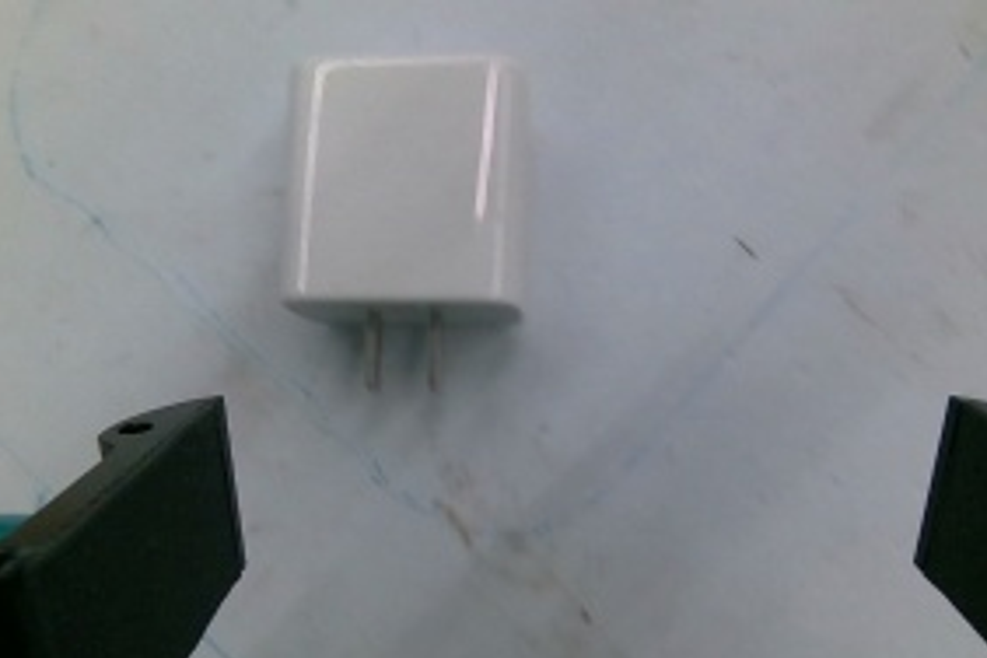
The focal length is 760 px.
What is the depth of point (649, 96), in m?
0.168
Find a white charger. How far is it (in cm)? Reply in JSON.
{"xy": [407, 187], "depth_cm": 14.1}
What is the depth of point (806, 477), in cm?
16.0
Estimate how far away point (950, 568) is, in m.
0.097
